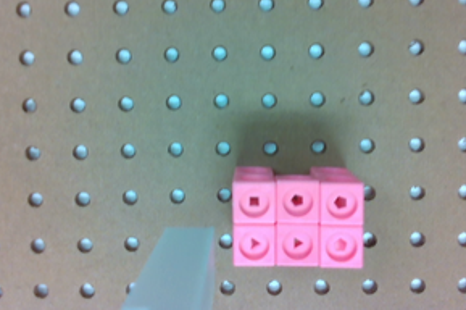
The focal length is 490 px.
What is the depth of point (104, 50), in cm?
25.9
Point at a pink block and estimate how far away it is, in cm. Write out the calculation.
Position in the image: (253, 241)
Edges: (234, 245), (274, 245)
Size in pixels = 274 − 234 = 40 px
Actual size ≈ 1.8 cm
Depth = focal length × actual size ÷ size in pixels = 490 × 1.8 ÷ 40 = 22.1 cm
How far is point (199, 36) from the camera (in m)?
0.257
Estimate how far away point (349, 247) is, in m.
0.225
